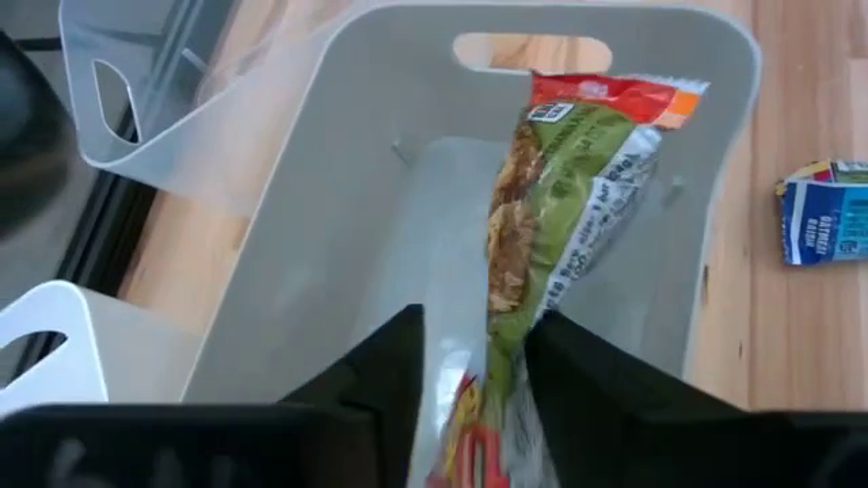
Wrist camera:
how far is the orange-green granola bar at <556, 204> away from the gripper tips
No need to be exact.
38 mm
40 mm forward along the gripper axis — would that still leave it short of the grey tub at <341, 258>?
Yes
What's the sideways correction so the jaws line up with the grey tub at <341, 258>? No need to be exact.
52 mm to the left
